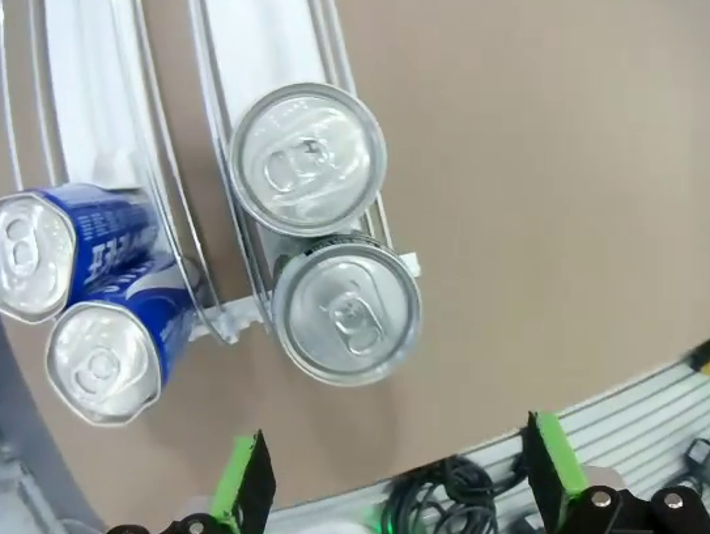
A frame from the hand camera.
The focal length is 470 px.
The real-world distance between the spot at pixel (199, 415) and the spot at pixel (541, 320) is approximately 26.8 centimeters.
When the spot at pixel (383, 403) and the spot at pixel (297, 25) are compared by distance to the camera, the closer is the spot at pixel (297, 25).
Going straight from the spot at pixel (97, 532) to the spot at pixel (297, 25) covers 162.7 centimeters.
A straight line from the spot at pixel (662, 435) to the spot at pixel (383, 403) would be 50.8 centimeters long.
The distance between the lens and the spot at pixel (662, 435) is 56.6 centimeters.
